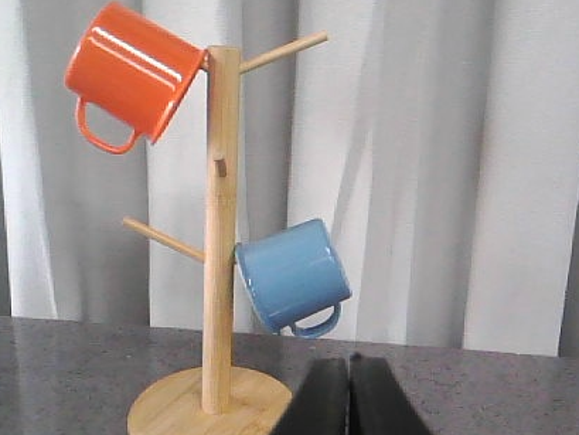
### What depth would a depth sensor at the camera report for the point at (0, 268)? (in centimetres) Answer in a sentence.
The distance between the camera and the point at (0, 268) comes out to 73.7 cm.

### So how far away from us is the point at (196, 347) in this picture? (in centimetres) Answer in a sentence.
The point at (196, 347) sits 67.1 cm from the camera.

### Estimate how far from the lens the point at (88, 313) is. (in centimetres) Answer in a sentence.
Measured from the camera, the point at (88, 313) is 73.8 cm away.

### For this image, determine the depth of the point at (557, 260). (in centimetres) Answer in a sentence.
From the lens, the point at (557, 260) is about 64.3 cm away.

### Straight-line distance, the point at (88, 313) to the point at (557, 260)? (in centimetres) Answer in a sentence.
distance from the point at (88, 313) to the point at (557, 260) is roughly 47.3 cm

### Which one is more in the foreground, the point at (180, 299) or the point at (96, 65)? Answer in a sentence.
In this photo, of the point at (180, 299) and the point at (96, 65), the one closer to the camera is the point at (96, 65).

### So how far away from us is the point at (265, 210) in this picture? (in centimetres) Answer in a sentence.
The camera is separated from the point at (265, 210) by 70.2 cm.

